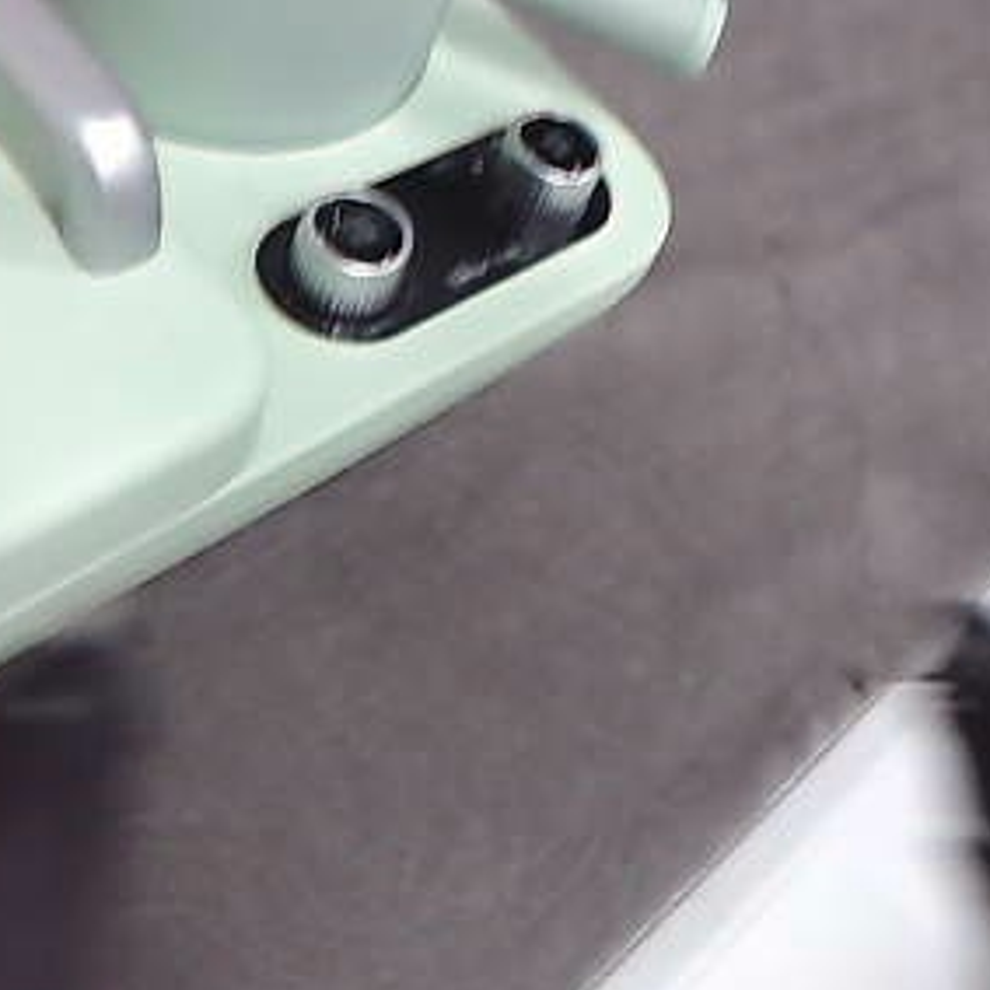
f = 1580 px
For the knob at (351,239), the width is 3.3cm.
